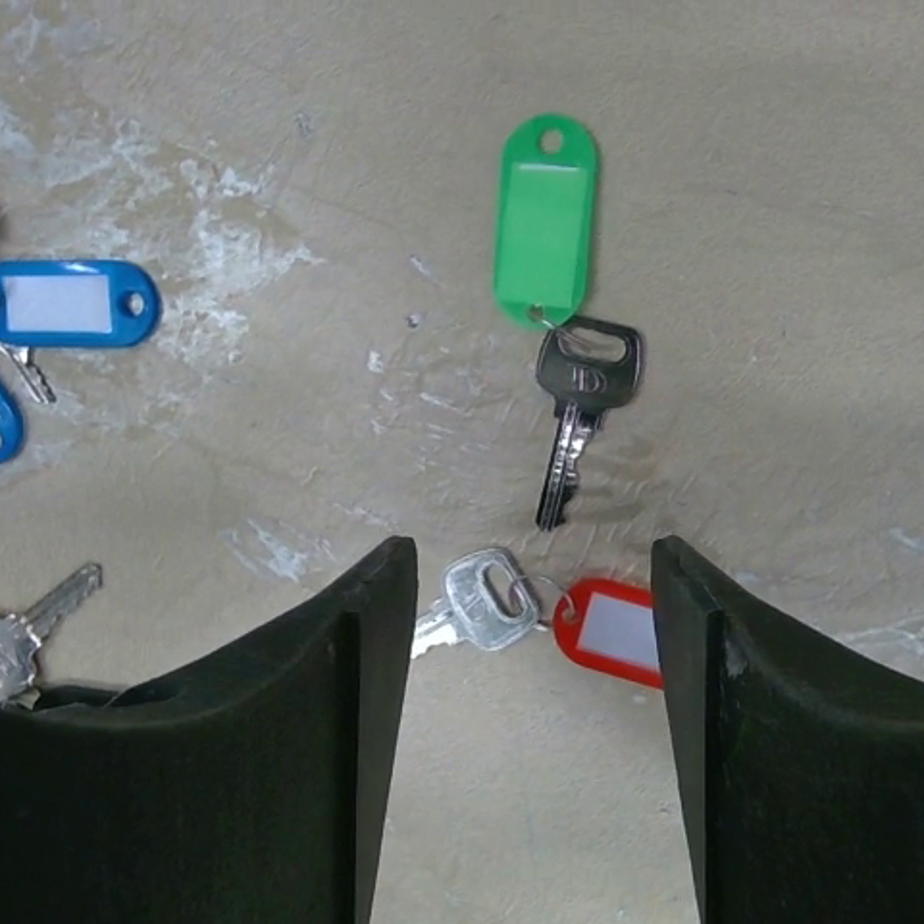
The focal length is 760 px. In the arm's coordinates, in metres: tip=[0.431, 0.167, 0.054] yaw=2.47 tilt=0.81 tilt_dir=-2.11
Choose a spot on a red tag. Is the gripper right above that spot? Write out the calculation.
Red tag: pixel (615, 632)
Where the gripper would land: (555, 521)
Error right in the image ≈ 0.015 m
Error up in the image ≈ -0.027 m
Image right, in the arm's axes = (cos(yaw), sin(yaw)) = (cos(2.47), sin(2.47)) = (-0.783, 0.622)
Image up, in the arm's axes = (-sin(yaw), cos(yaw)) = (-0.622, -0.783)
Move = error right · image right + error up · image up = 0.015 · (-0.783, 0.622) + (-0.027) · (-0.622, -0.783) = (0.005, 0.030) m
New position = tip + move = (0.431, 0.167) + (0.005, 0.030) = (0.436, 0.197) m
Length of the move = √(0.005² + 0.030²) = 0.030 m
Lined up (within 0.02 m)? 0.030 ≥ 0.02, so no
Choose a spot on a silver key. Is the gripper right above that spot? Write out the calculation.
Silver key: pixel (487, 599)
Where the gripper would land: (555, 521)
Error right in the image ≈ -0.018 m
Error up in the image ≈ -0.021 m
Image right, in the arm's axes = (cos(yaw), sin(yaw)) = (cos(2.47), sin(2.47)) = (-0.783, 0.622)
Image up, in the arm's axes = (-sin(yaw), cos(yaw)) = (-0.622, -0.783)
Move = error right · image right + error up · image up = -0.018 · (-0.783, 0.622) + (-0.021) · (-0.622, -0.783) = (0.027, 0.005) m
New position = tip + move = (0.431, 0.167) + (0.027, 0.005) = (0.458, 0.172) m
Length of the move = √(0.027² + 0.005²) = 0.027 m
Lined up (within 0.02 m)? 0.027 ≥ 0.02, so no
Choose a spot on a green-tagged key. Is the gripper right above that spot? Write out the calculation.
Green-tagged key: pixel (547, 216)
Where the gripper would land: (555, 521)
Error right in the image ≈ -0.001 m
Error up in the image ≈ 0.072 m
Image right, in the arm's axes = (cos(yaw), sin(yaw)) = (cos(2.47), sin(2.47)) = (-0.783, 0.622)
Image up, in the arm's axes = (-sin(yaw), cos(yaw)) = (-0.622, -0.783)
Move = error right · image right + error up · image up = -0.001 · (-0.783, 0.622) + 0.072 · (-0.622, -0.783) = (-0.044, -0.057) m
New position = tip + move = (0.431, 0.167) + (-0.044, -0.057) = (0.387, 0.110) m
Length of the move = √((-0.044)² + (-0.057)²) = 0.072 m
Lined up (within 0.02 m)? 0.072 ≥ 0.02, so no
